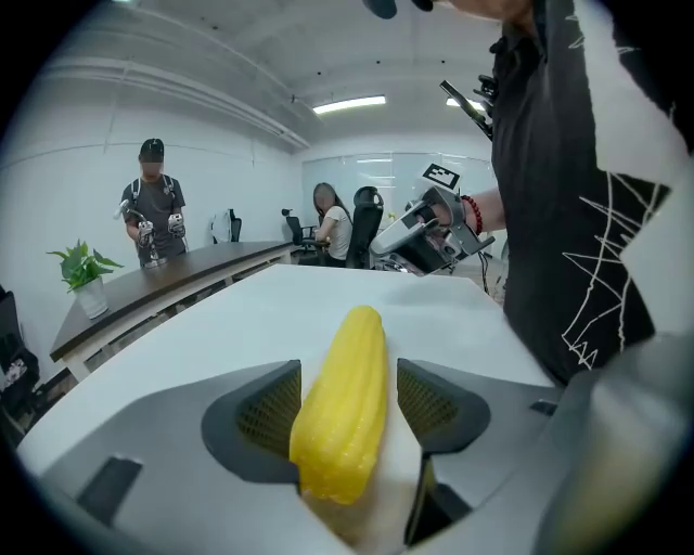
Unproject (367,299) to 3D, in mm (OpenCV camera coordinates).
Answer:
(36, 41, 325)

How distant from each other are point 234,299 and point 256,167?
11.188ft

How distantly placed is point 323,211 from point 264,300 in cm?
121.2

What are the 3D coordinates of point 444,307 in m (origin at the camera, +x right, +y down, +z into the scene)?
(0.183, 0.054, 0.289)

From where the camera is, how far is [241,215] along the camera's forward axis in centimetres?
244.4

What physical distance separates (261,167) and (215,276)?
10.464ft

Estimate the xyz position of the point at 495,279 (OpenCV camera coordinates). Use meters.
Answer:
(2.611, -0.003, 2.373)

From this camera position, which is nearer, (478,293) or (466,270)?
(478,293)

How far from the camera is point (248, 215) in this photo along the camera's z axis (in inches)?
101.60

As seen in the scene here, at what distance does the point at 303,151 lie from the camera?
10.702 ft

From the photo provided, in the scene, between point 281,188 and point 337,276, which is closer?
point 337,276

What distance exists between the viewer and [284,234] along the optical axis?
3520 millimetres

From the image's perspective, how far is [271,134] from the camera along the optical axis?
2604 millimetres

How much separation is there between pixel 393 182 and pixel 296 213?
2348mm

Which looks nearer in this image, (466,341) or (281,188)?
(466,341)

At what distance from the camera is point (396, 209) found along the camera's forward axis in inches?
130.89

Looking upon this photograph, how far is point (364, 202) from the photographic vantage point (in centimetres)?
106.8

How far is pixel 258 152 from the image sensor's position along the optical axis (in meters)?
2.46

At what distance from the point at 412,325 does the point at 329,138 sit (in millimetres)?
4310

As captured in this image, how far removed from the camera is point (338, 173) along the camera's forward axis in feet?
10.80

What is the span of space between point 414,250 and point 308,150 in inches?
172.19

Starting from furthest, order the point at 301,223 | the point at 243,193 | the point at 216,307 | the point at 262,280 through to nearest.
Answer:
the point at 301,223 > the point at 243,193 > the point at 262,280 > the point at 216,307

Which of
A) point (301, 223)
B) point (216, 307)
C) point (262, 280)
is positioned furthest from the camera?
point (301, 223)
